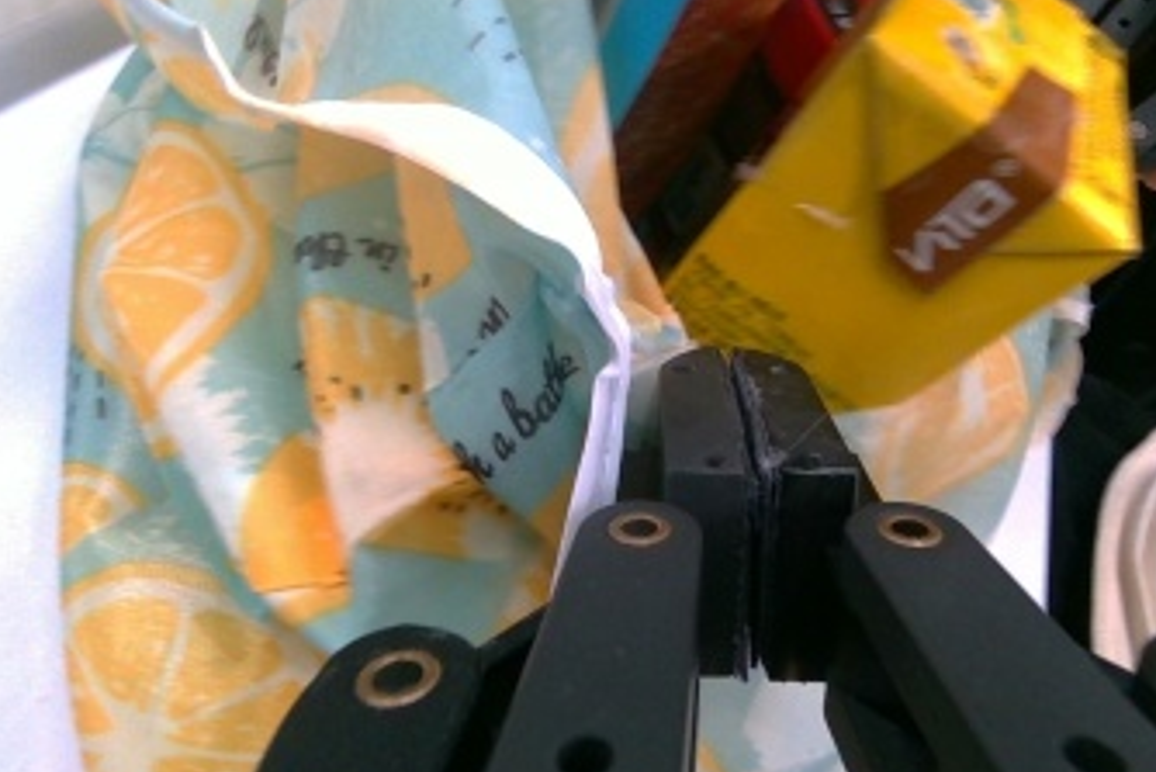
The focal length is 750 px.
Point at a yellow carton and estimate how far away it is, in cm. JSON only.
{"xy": [932, 205], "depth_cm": 9.4}
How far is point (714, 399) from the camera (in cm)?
9.1
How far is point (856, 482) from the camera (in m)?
0.078
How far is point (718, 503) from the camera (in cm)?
7.7
